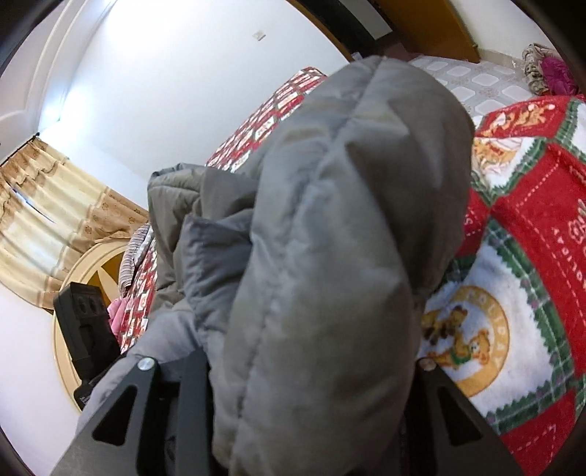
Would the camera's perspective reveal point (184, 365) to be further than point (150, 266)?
No

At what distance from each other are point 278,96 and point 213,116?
1423 mm

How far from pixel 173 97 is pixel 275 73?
98.3 cm

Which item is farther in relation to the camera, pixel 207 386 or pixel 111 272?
pixel 111 272

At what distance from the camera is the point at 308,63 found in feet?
4.698

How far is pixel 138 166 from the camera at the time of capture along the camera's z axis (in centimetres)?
204.6

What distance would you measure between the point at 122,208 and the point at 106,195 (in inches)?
9.08

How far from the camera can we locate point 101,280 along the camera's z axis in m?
1.327

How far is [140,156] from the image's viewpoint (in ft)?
6.447

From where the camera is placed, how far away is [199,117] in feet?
5.777

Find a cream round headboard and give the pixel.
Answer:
(62, 345)

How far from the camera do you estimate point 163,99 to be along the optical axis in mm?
1556

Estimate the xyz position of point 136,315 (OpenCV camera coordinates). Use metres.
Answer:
(-0.531, 0.233, 0.642)

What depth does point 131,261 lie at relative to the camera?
135.5 centimetres

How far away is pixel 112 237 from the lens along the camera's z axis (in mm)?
1559

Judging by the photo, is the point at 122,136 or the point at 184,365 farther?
the point at 122,136

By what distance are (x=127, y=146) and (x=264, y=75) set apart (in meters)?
1.652

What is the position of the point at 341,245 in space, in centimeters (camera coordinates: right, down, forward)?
(1.3, -0.1, 5.0)
